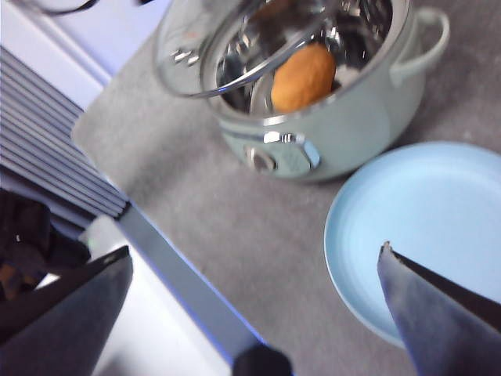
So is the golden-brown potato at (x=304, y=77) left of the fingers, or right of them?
The answer is right.
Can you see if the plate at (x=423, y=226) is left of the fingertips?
no
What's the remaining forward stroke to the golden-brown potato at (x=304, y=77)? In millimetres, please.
I'd say 294 millimetres.
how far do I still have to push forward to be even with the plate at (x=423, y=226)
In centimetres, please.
It's 20.2 centimetres.
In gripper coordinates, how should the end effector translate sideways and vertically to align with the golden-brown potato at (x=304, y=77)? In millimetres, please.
Go 54 millimetres to the right and 44 millimetres up.
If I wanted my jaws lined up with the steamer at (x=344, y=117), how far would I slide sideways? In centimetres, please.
It's 8.3 centimetres to the right.
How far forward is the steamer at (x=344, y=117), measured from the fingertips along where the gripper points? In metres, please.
Something like 0.221 metres.
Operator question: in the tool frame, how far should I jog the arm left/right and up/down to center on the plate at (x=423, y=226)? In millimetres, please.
The sideways and vertical offset from the gripper's axis to the plate at (x=423, y=226) is 168 millimetres to the right and 94 millimetres down.
